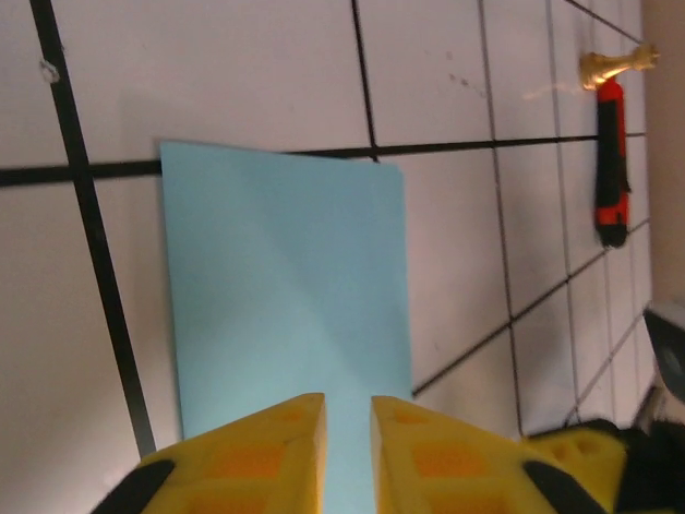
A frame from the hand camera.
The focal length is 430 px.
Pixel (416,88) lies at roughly 181 mm from the camera.
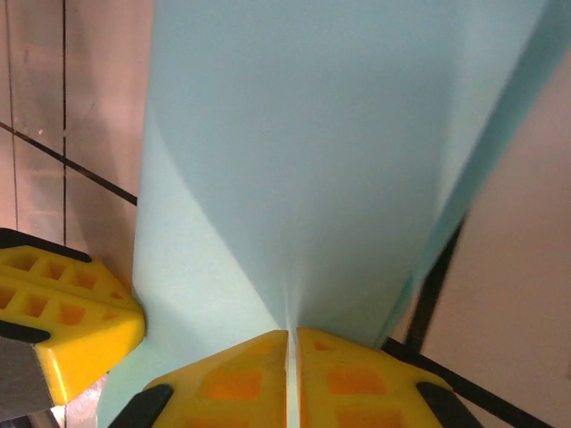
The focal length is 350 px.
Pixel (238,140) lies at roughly 98 mm from the camera.
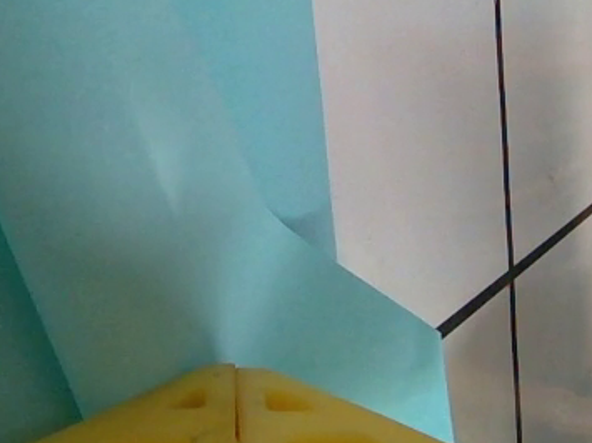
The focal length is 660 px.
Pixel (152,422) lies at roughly 75 mm from the camera.
